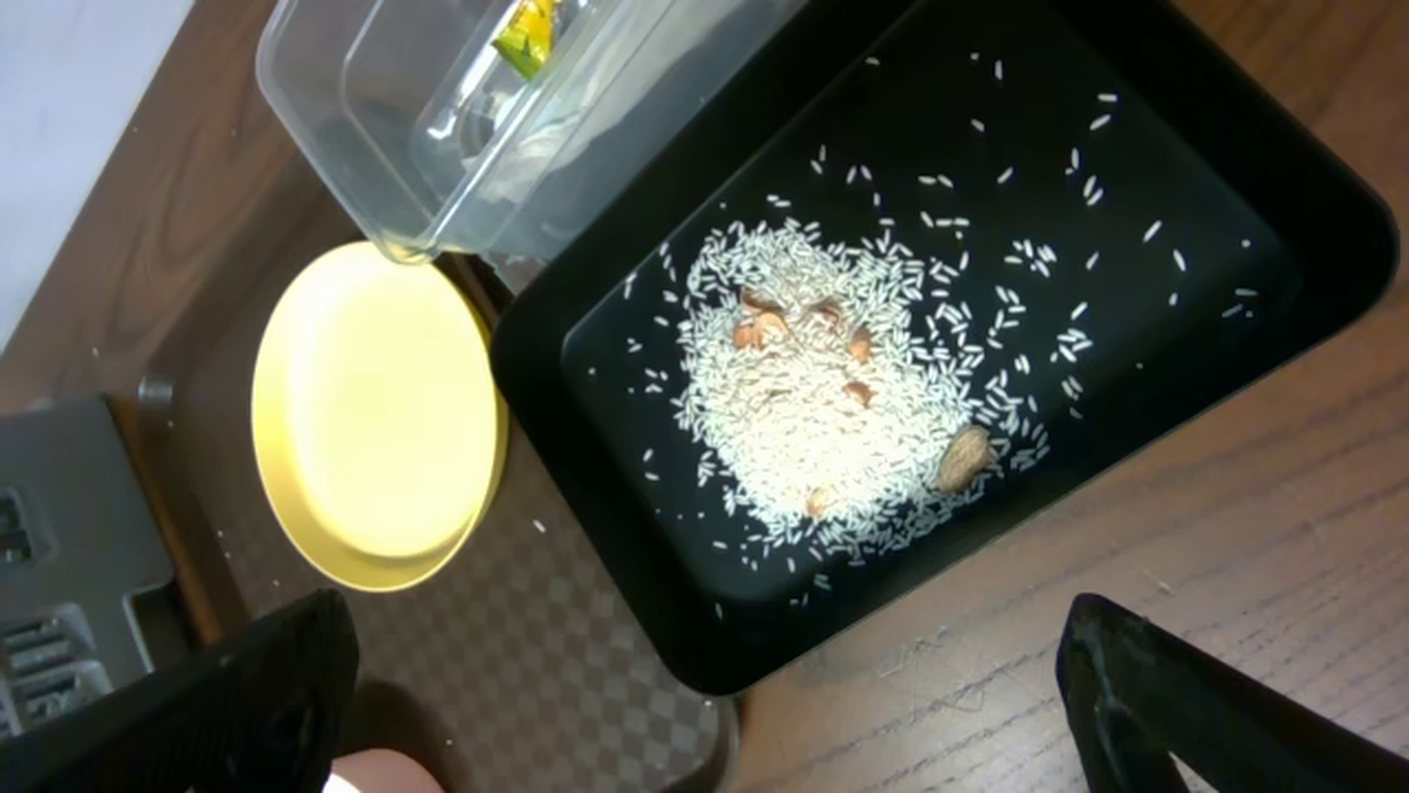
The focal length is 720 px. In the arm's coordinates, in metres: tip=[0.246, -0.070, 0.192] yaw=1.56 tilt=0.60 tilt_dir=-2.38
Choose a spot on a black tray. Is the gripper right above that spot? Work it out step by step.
Black tray: at (1211, 166)
Spot straight below the gripper: (923, 478)
Error right in the picture ≈ 0.092 m
Error up in the picture ≈ 0.109 m
Picture right, in the arm's axes = (cos(yaw), sin(yaw)) = (cos(1.56), sin(1.56)) = (0.011, 1.000)
Picture up, in the arm's axes = (-sin(yaw), cos(yaw)) = (-1.000, 0.011)
Move = error right · picture right + error up · picture up = 0.092 · (0.011, 1.000) + 0.109 · (-1.000, 0.011) = (-0.108, 0.093) m
Goal = tip + move = (0.246, -0.070) + (-0.108, 0.093) = (0.138, 0.023) m
Length of the move = √((-0.108)² + 0.093²) = 0.143 m
Lined up (within 0.02 m)? 0.143 ≥ 0.02, so no
